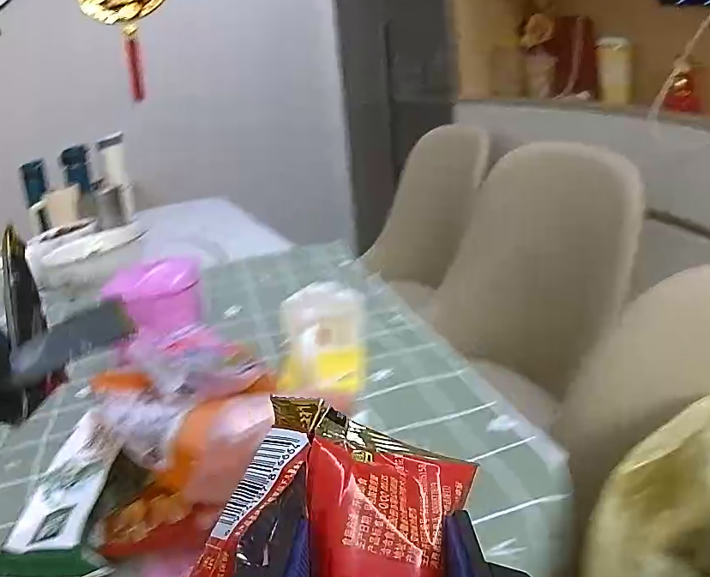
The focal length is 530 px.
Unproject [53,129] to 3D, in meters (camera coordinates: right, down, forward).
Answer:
(-1.179, -0.689, 1.805)

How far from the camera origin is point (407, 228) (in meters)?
1.474

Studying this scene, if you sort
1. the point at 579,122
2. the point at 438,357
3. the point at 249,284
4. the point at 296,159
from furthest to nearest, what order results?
the point at 296,159, the point at 579,122, the point at 249,284, the point at 438,357

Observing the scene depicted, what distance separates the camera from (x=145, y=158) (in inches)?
78.42

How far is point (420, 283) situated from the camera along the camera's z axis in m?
1.410

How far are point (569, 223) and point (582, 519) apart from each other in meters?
0.678

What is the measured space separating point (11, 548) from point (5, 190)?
2.076 metres

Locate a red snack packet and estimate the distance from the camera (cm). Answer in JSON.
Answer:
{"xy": [375, 576], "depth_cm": 9.9}

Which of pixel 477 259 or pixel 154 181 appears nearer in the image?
pixel 477 259

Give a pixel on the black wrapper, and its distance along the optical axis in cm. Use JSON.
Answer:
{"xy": [20, 286], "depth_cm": 18.1}

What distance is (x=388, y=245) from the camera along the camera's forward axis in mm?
1551

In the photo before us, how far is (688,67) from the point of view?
0.956 metres

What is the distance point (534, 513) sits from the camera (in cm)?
25.1

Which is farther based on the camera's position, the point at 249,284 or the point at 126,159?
the point at 126,159

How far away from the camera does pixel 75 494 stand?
0.818 feet

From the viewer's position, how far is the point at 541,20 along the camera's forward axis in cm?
132.1

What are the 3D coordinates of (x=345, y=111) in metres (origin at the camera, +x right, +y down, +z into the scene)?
(-0.042, -0.760, 2.186)

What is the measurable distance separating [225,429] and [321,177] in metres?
2.119

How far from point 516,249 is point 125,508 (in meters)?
0.855

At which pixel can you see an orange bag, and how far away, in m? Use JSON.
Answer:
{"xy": [205, 437], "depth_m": 0.242}
